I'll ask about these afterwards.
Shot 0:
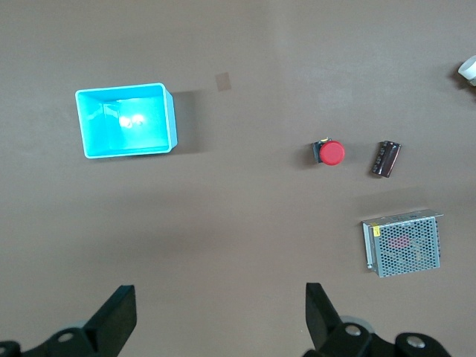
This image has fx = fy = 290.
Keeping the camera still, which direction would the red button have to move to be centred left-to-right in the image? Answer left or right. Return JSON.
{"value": "left"}
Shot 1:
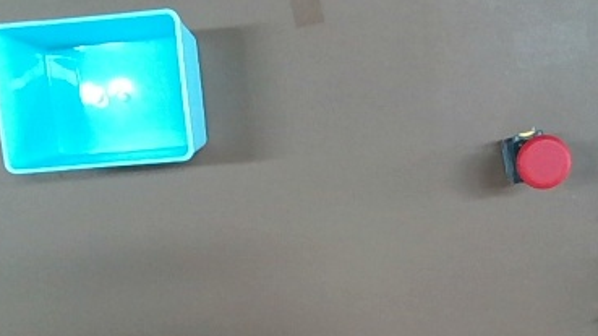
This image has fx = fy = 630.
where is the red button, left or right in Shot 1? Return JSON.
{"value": "right"}
